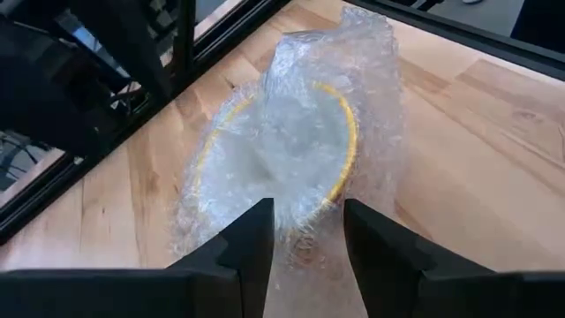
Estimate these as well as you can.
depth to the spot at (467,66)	22.6 centimeters
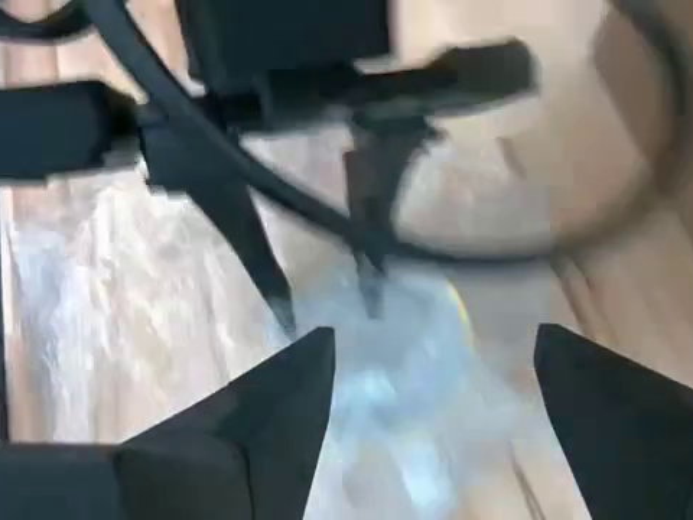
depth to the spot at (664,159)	29.9 centimeters
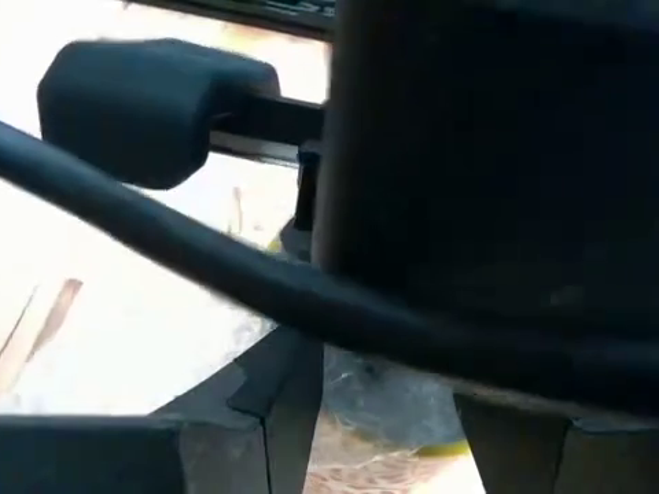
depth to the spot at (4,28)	31.3 centimeters
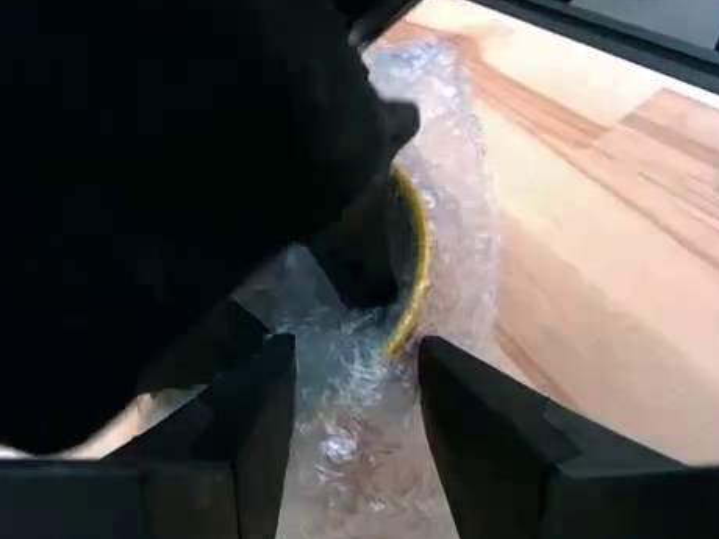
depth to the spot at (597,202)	21.9 centimeters
